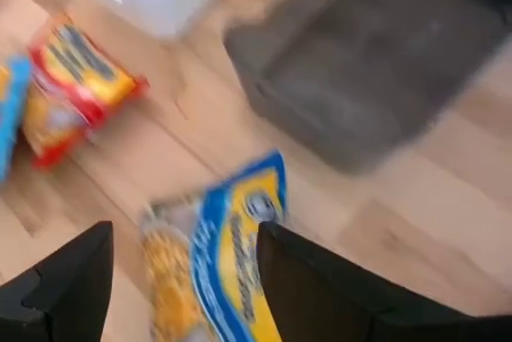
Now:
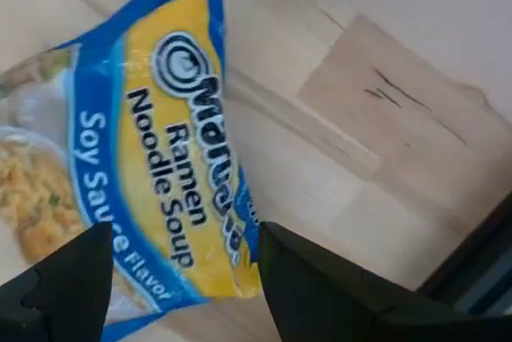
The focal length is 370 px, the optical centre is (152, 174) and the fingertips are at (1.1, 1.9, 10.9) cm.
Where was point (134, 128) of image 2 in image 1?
[229, 232]
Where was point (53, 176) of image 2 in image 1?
[180, 253]
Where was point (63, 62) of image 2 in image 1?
[199, 196]
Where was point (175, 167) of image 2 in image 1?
[249, 257]
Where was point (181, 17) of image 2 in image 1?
[261, 181]
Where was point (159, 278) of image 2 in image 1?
[232, 328]
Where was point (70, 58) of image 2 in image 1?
[202, 195]
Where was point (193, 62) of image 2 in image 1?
[266, 204]
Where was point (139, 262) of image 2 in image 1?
[221, 315]
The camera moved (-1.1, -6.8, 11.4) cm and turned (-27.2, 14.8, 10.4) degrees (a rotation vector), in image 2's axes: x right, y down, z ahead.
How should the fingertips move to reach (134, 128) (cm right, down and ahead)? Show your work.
Match in image 1: (229, 232)
Lens distortion: small
With the camera's turn undone = (229, 232) rotated by (27.2, -14.8, -10.4) degrees = (125, 46)
Parallax in y = 46 - 128 = -82 px
Pixels from centre = 46 - 174 = -128 px
Depth = (focal length × move down - pixels from centre × move ahead) / parallax = (370 × (-6.8) - (-128) × 11.4) / (-82) = (-2516 - (-1459.2)) / (-82) = -1056.8 / (-82) = 12.9 cm
Right of the camera = (x - centre x) × depth / focal length = (134 - 152) × 12.9 / 370 = -0.6 cm
Down from the camera = (y - centre y) × depth / focal length = (128 - 174) × 12.9 / 370 = -1.6 cm
Offset = (right, down, depth) - fingertips = (-0.6, -1.6, 12.9) - (1.1, 1.9, 10.9) = (-1.7, -3.5, 2.0) cm
Between the fingers? no
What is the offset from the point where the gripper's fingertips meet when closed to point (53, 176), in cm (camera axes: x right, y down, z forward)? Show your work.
Match in image 1: (180, 253)
Lens distortion: small
With the camera's turn undone = (180, 253) rotated by (27.2, -14.8, -10.4) degrees = (80, 76)
Parallax in y = 76 - 176 = -100 px
Pixels from centre = 76 - 174 = -98 px
Depth = (focal length × move down - pixels from centre × move ahead) / parallax = (370 × (-6.8) - (-98) × 11.4) / (-100) = (-2516 - (-1117.2)) / (-100) = -1398.8 / (-100) = 14.0 cm
Right of the camera = (x - centre x) × depth / focal length = (53 - 152) × 14.0 / 370 = -3.7 cm
Down from the camera = (y - centre y) × depth / focal length = (176 - 174) × 14.0 / 370 = 0.1 cm
Offset = (right, down, depth) - fingertips = (-3.7, 0.1, 14.0) - (1.1, 1.9, 10.9) = (-4.8, -1.8, 3.1) cm
Between the fingers? no
